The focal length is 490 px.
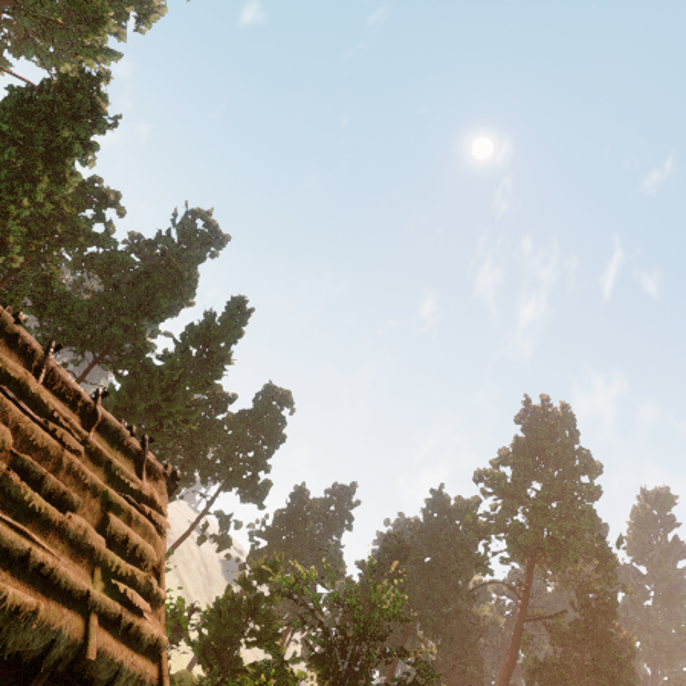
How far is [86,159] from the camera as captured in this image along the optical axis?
37.6 m

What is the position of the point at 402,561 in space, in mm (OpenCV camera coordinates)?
(7598, 26383, 59484)

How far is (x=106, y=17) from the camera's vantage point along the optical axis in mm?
43441

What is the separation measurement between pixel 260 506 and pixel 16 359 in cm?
4738

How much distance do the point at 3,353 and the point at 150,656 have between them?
702cm

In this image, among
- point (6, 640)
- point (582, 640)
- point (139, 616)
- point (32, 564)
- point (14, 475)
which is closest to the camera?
point (6, 640)

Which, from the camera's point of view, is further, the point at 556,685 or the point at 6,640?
the point at 556,685

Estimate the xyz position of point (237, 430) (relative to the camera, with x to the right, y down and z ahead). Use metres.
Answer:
(-12.16, 10.33, 60.21)

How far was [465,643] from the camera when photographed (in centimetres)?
6069

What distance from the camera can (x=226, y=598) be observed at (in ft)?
120

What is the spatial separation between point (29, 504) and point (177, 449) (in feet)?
151

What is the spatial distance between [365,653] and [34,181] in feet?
121

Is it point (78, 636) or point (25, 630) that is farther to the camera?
point (78, 636)

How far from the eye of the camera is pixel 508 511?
61630 millimetres

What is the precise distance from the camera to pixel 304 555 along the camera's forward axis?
224 ft

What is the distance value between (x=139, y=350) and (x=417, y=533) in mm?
43891

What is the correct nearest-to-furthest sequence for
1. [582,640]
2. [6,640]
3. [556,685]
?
[6,640] → [556,685] → [582,640]

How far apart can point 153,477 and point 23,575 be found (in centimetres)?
566

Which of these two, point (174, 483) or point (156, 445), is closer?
point (174, 483)

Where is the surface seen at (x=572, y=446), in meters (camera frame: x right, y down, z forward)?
(32.22, 14.42, 65.72)

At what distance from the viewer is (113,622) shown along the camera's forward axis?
9964 millimetres

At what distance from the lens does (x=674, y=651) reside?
75320mm

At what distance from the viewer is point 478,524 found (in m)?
60.7
